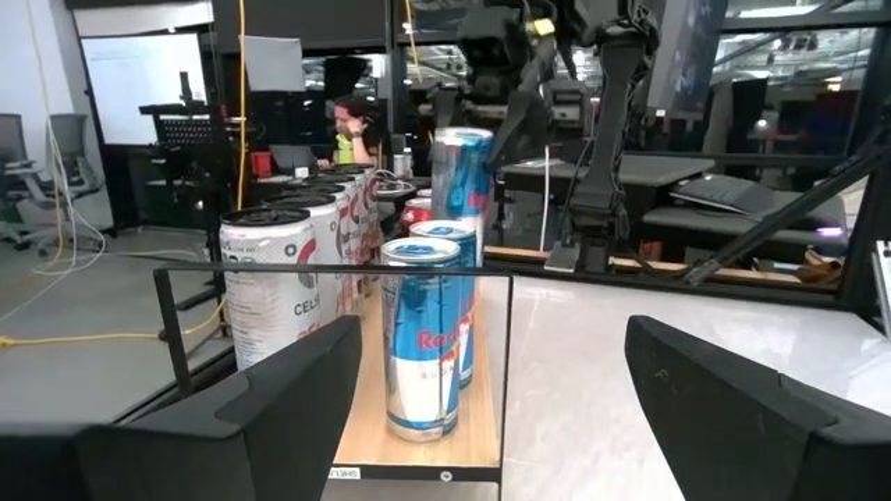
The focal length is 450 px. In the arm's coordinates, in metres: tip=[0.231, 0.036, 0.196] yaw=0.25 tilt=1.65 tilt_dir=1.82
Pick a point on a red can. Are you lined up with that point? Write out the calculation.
Red can: at (419, 209)
Spot straight below the gripper: below the picture
Error right in the picture: about -0.043 m
Error up in the picture: about 0.405 m
Picture right, in the arm's axes = (cos(yaw), sin(yaw)) = (cos(0.25), sin(0.25)) = (0.969, 0.247)
Picture up, in the arm's axes = (-sin(yaw), cos(yaw)) = (-0.247, 0.969)
Move = error right * picture right + error up * picture up = -0.043 * (0.969, 0.247) + 0.405 * (-0.247, 0.969) = (-0.142, 0.382) m
Target = tip + move = (0.231, 0.036) + (-0.142, 0.382) = (0.089, 0.418) m
Length of the move = sqrt((-0.142)^2 + 0.382^2) = 0.408 m
Lined up (within 0.02 m)? 0.408 >= 0.02, so no
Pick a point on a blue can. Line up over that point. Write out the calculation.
Blue can: at (462, 144)
Spot straight below the gripper: below the picture
Error right in the picture: about -0.001 m
Error up in the picture: about 0.277 m
Picture right, in the arm's axes = (cos(yaw), sin(yaw)) = (cos(0.25), sin(0.25)) = (0.969, 0.247)
Picture up, in the arm's axes = (-sin(yaw), cos(yaw)) = (-0.247, 0.969)
Move = error right * picture right + error up * picture up = -0.001 * (0.969, 0.247) + 0.277 * (-0.247, 0.969) = (-0.069, 0.268) m
Target = tip + move = (0.231, 0.036) + (-0.069, 0.268) = (0.162, 0.304) m
Length of the move = sqrt((-0.069)^2 + 0.268^2) = 0.277 m
Lined up to begin with (within 0.02 m)? 0.277 >= 0.02, so no
